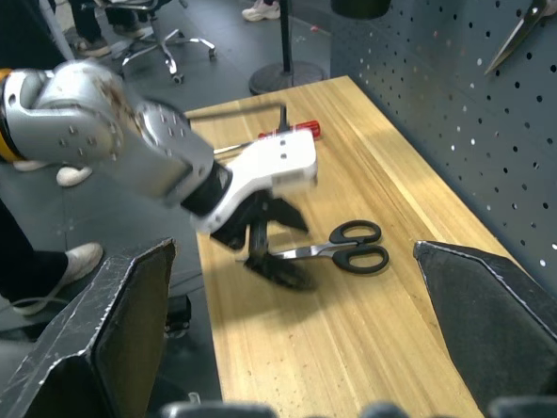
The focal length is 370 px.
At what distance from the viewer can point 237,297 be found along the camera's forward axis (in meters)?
0.348

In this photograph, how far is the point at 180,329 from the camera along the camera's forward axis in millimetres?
914

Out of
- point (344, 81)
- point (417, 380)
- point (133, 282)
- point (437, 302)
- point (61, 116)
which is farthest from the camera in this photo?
point (344, 81)

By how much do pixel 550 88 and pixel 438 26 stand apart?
0.488ft

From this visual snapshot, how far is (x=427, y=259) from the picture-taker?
10.0 cm

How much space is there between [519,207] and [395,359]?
19.2 cm

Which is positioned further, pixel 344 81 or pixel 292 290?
pixel 344 81

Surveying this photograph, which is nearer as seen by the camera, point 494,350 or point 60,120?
point 494,350

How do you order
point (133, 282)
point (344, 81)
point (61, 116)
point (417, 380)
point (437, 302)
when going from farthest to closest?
point (344, 81) > point (417, 380) > point (61, 116) > point (437, 302) > point (133, 282)

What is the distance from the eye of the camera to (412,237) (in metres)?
0.385

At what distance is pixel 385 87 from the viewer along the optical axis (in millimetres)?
535

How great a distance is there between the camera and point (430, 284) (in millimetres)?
99

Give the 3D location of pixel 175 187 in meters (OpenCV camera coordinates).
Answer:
(-0.082, -0.017, 0.292)

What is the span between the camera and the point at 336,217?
1.349 ft

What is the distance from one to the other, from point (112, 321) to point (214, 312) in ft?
0.942

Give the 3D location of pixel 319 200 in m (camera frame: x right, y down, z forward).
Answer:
(0.047, -0.010, 0.431)

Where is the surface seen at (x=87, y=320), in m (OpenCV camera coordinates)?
(-0.032, 0.019, 0.062)

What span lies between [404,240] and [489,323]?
12.70 inches

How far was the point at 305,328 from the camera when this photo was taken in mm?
322

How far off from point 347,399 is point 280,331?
0.075 meters

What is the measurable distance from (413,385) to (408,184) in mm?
233

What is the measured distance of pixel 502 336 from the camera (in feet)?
0.230

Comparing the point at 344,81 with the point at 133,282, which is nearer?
the point at 133,282
